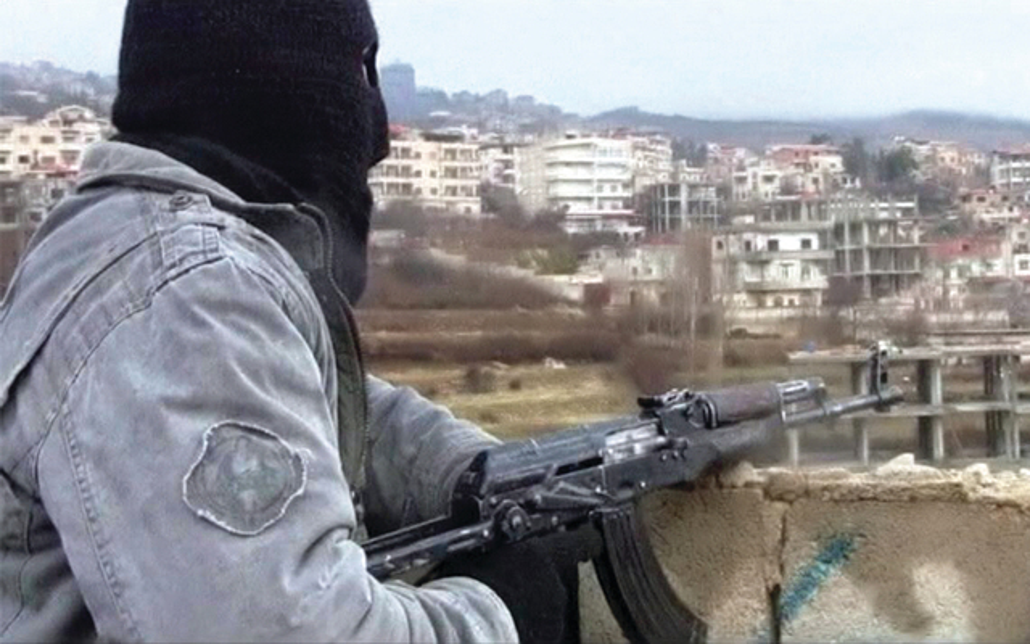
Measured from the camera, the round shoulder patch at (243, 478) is 1.46 m away.
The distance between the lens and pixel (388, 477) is 1.77 m.
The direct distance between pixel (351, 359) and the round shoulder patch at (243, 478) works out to 0.14 m.
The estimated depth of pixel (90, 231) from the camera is 1.50 m.
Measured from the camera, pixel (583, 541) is 1.77 m away.
